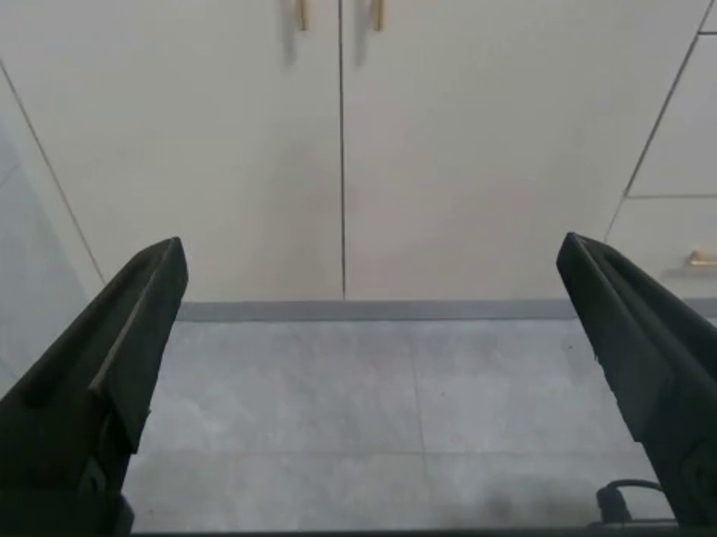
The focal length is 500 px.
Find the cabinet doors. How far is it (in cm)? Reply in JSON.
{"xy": [464, 147], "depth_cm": 66.8}
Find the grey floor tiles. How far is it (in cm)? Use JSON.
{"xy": [371, 407], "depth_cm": 85.0}
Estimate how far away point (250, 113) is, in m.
0.639
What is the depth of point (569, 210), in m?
0.738
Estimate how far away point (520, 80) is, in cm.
60.5
